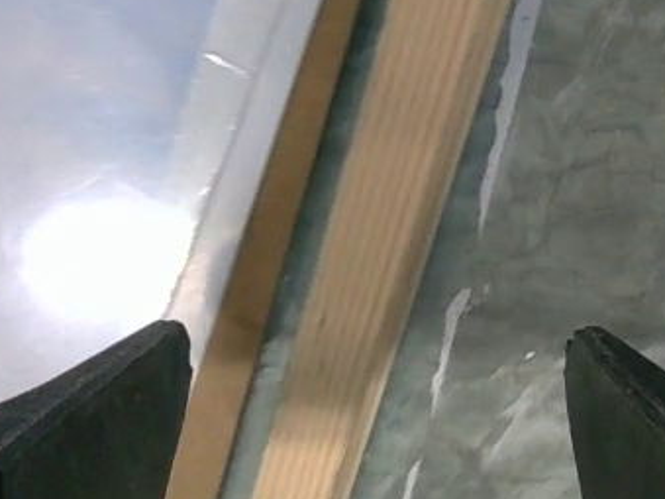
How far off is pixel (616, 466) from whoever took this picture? about 10.9 cm
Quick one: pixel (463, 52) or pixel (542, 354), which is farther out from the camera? pixel (542, 354)
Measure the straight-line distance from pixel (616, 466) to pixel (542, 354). about 6.1 cm
